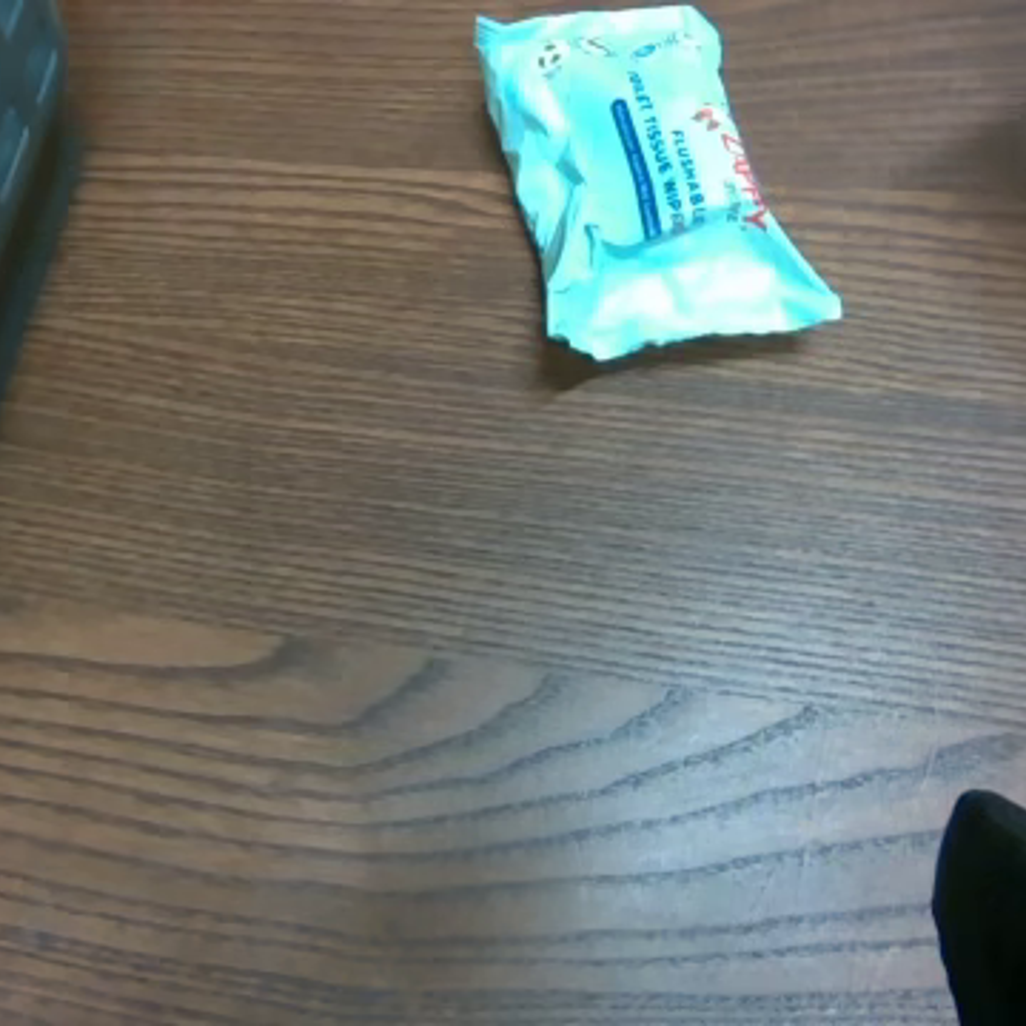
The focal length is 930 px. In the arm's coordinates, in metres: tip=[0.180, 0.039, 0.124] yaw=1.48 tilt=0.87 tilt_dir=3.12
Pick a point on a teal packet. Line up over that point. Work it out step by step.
Teal packet: pixel (676, 266)
Where the gripper would land: (478, 886)
Error right in the picture ≈ 0.057 m
Error up in the picture ≈ 0.155 m
Picture right, in the arm's axes = (cos(yaw), sin(yaw)) = (cos(1.48), sin(1.48)) = (0.091, 0.996)
Picture up, in the arm's axes = (-sin(yaw), cos(yaw)) = (-0.996, 0.091)
Move = error right · picture right + error up · picture up = 0.057 · (0.091, 0.996) + 0.155 · (-0.996, 0.091) = (-0.149, 0.071) m
Target = tip + move = (0.180, 0.039) + (-0.149, 0.071) = (0.031, 0.110) m
Length of the move = √((-0.149)² + 0.071²) = 0.165 m
Lined up before moving (within 0.02 m)? 0.165 ≥ 0.02, so no
